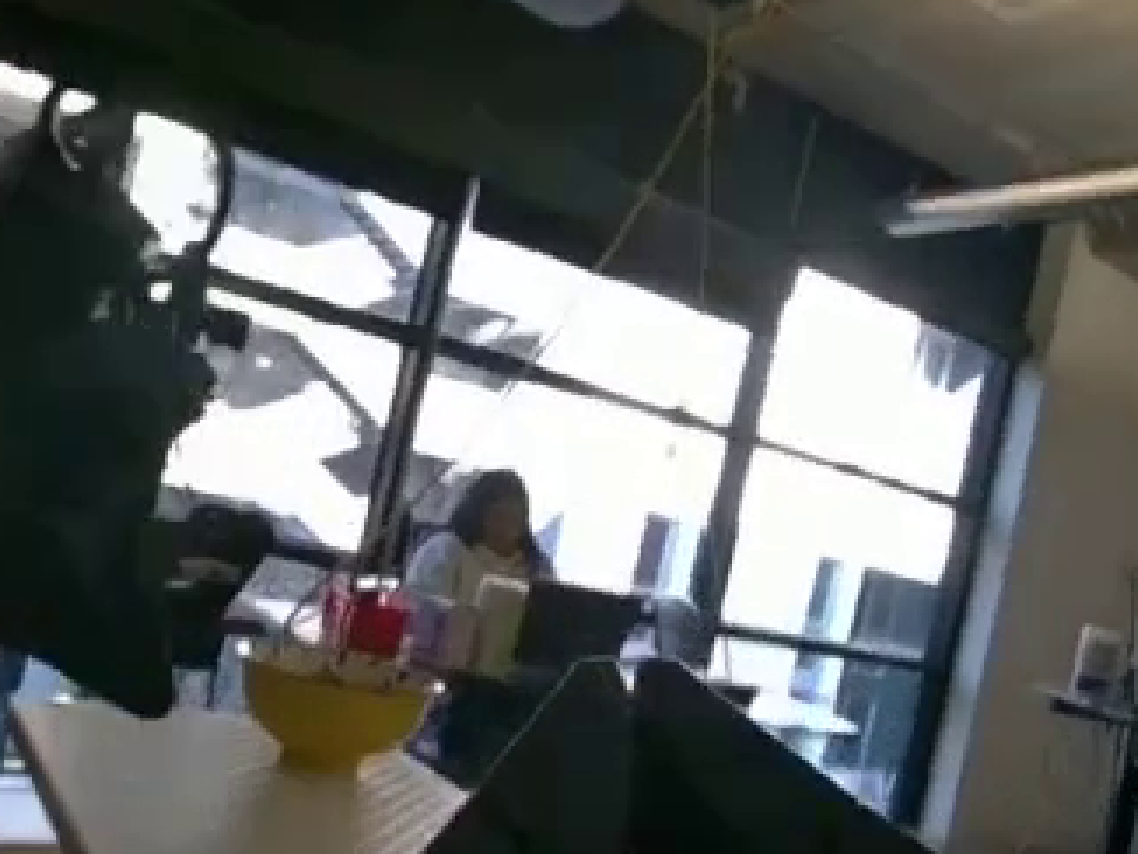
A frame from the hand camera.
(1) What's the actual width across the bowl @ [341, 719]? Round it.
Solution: 6 centimeters
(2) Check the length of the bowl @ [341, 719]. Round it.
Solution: 9 centimeters
